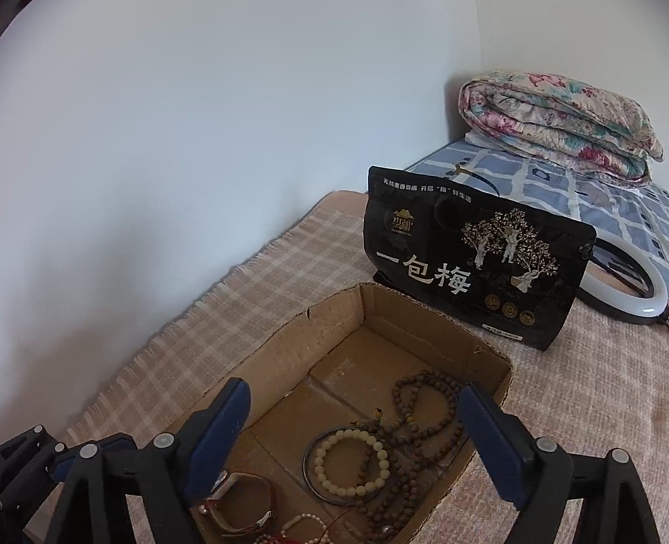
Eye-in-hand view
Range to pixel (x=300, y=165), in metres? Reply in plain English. That's 0.478 m.
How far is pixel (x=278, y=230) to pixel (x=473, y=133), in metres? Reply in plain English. About 0.784 m.
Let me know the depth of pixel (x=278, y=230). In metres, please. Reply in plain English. Maybe 0.489 m.
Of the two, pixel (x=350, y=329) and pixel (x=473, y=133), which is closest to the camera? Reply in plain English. Pixel (x=350, y=329), by the look of it.
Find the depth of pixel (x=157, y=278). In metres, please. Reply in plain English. The depth is 0.341 m.
